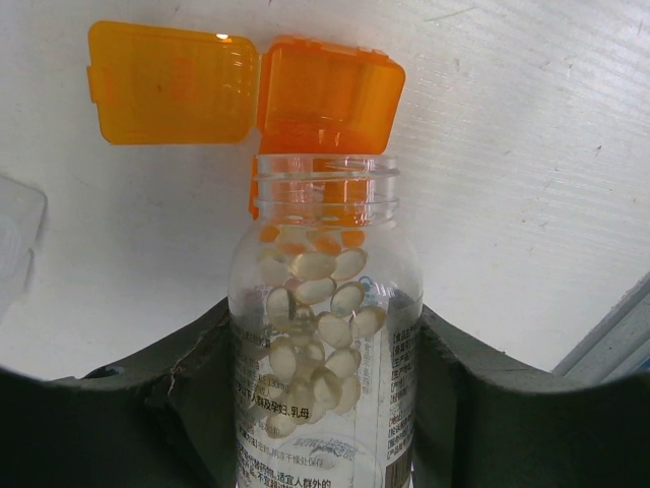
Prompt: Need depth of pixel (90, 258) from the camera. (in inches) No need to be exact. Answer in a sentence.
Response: The range from the camera to pixel (90, 258) is 6 inches.

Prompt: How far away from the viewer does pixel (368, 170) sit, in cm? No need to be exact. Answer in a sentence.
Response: The camera sees pixel (368, 170) at a depth of 10 centimeters.

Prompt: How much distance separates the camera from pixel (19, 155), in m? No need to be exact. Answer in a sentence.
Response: The camera sees pixel (19, 155) at a depth of 0.14 meters.

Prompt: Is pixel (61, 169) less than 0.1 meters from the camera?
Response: no

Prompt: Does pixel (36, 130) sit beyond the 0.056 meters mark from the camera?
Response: yes

